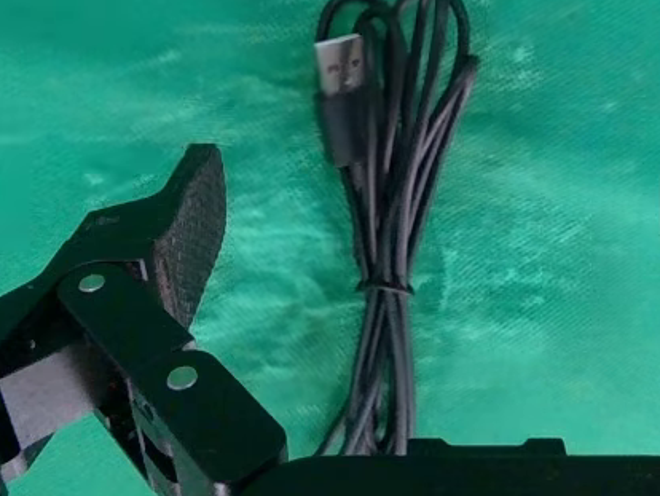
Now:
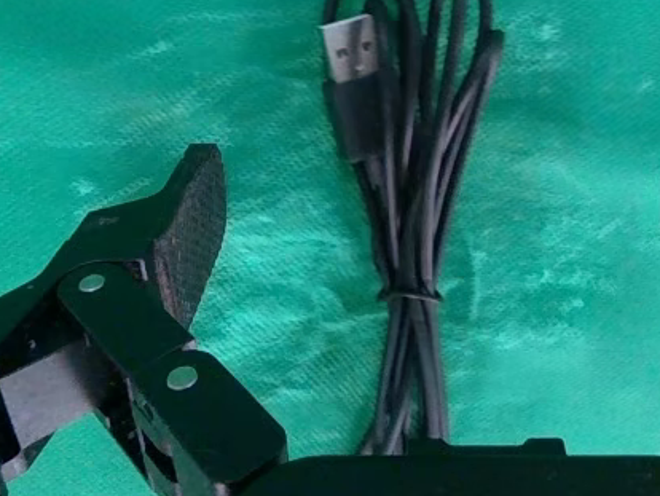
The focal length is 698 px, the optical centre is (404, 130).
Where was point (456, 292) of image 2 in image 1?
[428, 286]
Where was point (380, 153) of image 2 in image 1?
[363, 160]
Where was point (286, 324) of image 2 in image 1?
[272, 308]
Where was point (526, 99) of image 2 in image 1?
[499, 114]
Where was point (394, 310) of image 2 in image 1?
[370, 300]
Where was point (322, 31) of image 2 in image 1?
[316, 47]
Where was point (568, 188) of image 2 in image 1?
[534, 196]
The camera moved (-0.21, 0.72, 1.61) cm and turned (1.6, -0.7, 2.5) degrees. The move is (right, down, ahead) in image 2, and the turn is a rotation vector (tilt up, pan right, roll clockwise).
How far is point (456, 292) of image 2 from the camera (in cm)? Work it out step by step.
Same point in image 1: (428, 286)
Lens distortion: small
With the camera's turn undone = (428, 286) rotated by (-1.6, 0.7, -2.5) degrees = (444, 305)
Shift in y = 305 - 292 = 13 px
Pixels from centre = 305 - 130 = 175 px
Depth = (focal length * move down - pixels from centre * move ahead) / shift = (698 * 0.72 - 175 * 1.61) / 13 = (502.56 - 281.75) / 13 = 220.81 / 13 = 17.0 cm
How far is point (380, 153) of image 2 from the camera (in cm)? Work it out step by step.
Same point in image 1: (363, 160)
Lens distortion: small
With the camera's turn undone = (363, 160) rotated by (-1.6, 0.7, -2.5) degrees = (373, 181)
Shift in y = 181 - 153 = 28 px
Pixels from centre = 181 - 130 = 51 px
Depth = (focal length * move down - pixels from centre * move ahead) / shift = (698 * 0.72 - 51 * 1.61) / 28 = (502.56 - 82.11) / 28 = 420.45 / 28 = 15.0 cm
